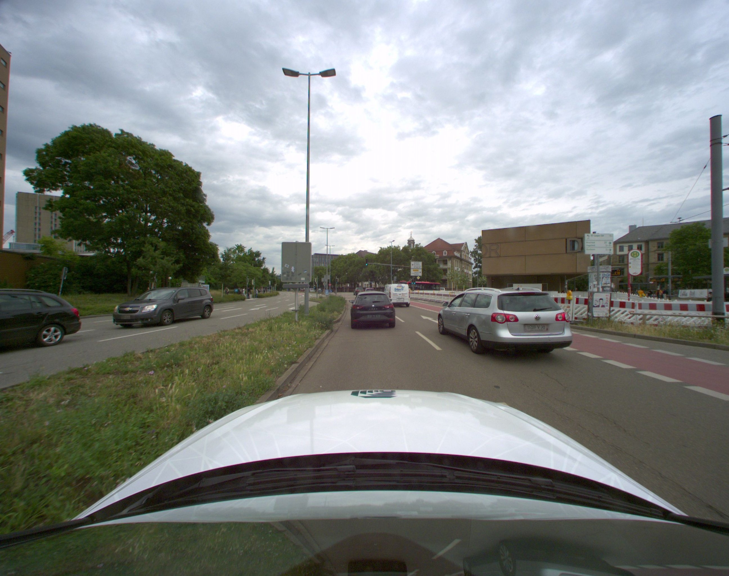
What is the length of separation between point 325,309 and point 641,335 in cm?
1391

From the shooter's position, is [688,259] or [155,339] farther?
[688,259]

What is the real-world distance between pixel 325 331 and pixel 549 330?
632 cm

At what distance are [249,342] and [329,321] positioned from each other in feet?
10.9

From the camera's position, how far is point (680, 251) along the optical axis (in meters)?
76.1

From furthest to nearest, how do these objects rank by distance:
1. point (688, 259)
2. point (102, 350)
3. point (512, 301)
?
point (688, 259), point (102, 350), point (512, 301)

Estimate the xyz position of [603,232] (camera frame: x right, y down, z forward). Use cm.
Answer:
(857, -193, 999)

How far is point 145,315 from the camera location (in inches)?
417

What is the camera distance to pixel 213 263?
35.9 meters

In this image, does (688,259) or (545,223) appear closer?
(545,223)

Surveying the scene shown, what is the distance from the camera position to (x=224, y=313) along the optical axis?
1764 cm

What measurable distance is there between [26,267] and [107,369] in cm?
4138

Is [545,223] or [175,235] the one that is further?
[175,235]

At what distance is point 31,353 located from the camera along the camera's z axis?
6.22m

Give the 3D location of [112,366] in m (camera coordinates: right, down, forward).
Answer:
(-4.18, 1.29, 4.44)

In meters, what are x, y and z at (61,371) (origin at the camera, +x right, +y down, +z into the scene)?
(-4.69, 1.28, 4.16)

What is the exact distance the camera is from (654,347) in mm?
6573

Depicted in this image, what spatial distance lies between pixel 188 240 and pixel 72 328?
94.8ft

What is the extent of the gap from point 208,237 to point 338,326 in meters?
32.4

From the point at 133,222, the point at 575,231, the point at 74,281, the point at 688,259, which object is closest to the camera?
the point at 575,231

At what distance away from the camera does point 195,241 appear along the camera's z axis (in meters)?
32.7

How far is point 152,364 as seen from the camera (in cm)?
478

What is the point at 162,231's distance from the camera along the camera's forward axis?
29.7 metres
